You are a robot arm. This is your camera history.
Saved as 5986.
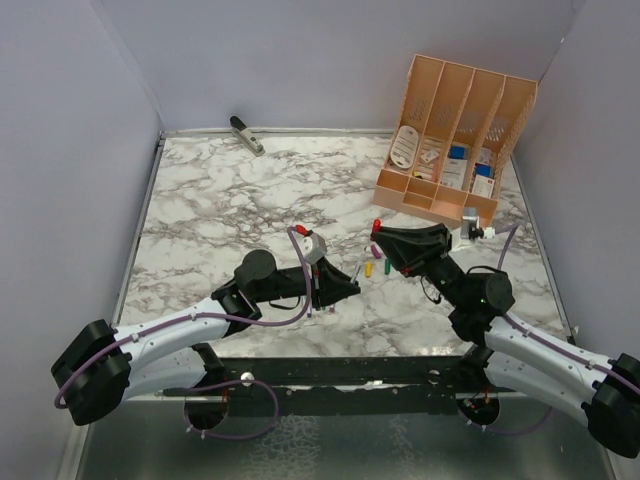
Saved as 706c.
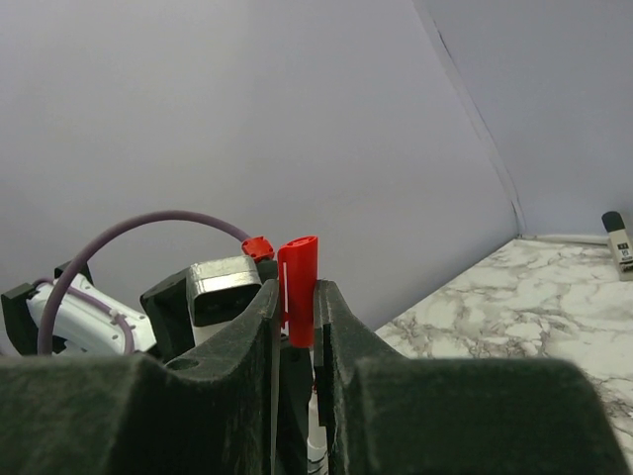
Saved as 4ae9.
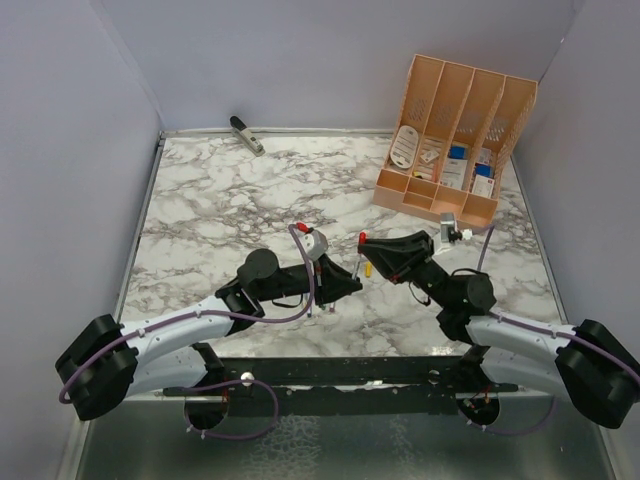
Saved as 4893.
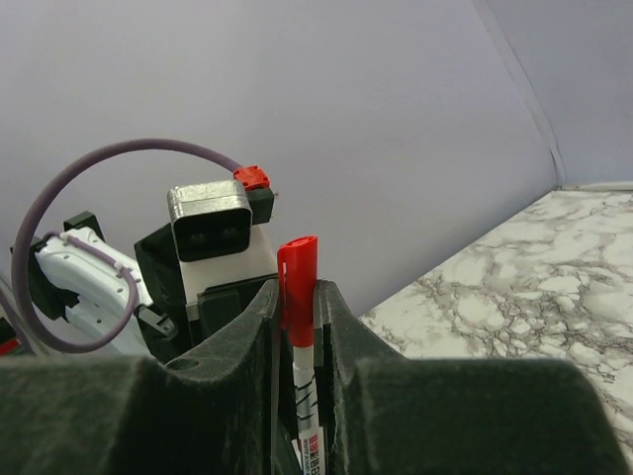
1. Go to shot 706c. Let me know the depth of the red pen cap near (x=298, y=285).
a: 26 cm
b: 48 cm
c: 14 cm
c
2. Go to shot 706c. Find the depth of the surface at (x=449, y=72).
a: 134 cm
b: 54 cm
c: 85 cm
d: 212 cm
c
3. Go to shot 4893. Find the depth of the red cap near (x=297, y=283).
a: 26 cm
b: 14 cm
b
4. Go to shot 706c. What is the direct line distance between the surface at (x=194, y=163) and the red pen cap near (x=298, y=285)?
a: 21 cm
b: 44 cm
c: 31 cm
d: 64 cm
d
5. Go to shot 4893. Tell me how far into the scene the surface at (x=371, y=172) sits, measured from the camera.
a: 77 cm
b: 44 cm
a
